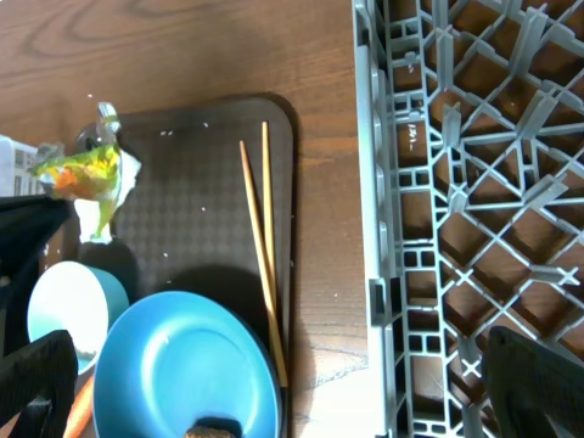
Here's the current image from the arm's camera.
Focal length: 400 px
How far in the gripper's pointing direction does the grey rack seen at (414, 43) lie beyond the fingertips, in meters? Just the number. 0.30
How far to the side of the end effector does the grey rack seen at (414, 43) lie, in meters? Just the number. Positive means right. +0.11
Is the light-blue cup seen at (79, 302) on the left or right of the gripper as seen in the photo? left
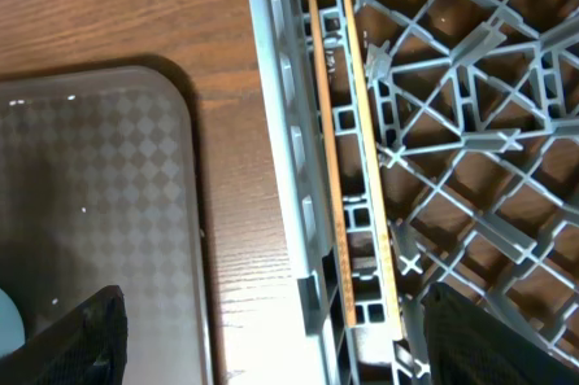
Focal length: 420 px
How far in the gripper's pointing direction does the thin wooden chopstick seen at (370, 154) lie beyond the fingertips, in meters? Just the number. 0.18
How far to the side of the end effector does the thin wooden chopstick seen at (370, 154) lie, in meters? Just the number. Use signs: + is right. +0.06
